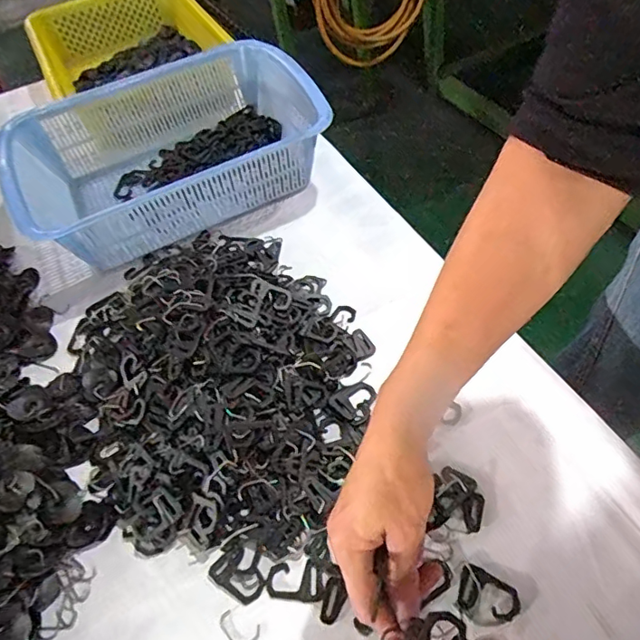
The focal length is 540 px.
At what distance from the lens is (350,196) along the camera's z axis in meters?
0.678

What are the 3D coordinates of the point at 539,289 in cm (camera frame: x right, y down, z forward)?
(13.7, -1.9, 32.3)

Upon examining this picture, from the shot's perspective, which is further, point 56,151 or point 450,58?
point 450,58

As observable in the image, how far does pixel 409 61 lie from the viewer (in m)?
1.828

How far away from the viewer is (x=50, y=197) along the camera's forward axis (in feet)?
2.371

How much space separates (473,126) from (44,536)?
1.895 m

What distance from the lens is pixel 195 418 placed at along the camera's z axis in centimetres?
48.6

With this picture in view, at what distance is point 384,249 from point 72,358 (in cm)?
35.0

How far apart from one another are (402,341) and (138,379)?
25.6cm

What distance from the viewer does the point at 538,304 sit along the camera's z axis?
0.328 m

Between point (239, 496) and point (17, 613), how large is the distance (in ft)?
0.572

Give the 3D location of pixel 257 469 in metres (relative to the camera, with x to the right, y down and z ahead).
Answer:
(-0.050, 0.123, 0.458)

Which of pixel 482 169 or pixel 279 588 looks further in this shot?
pixel 482 169

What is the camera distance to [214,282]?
55.2 centimetres

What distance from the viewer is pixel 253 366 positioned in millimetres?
501

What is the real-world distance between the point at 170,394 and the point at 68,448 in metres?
0.101

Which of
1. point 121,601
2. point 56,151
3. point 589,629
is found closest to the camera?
point 589,629

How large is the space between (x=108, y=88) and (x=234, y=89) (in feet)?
0.550

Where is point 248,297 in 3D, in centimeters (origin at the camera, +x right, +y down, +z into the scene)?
(-7.0, -2.4, 54.3)

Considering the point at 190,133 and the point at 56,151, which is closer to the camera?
the point at 56,151

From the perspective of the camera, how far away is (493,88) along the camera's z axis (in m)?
1.910

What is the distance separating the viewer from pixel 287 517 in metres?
0.445

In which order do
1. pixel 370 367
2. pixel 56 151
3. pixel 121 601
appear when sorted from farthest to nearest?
pixel 56 151 > pixel 370 367 > pixel 121 601
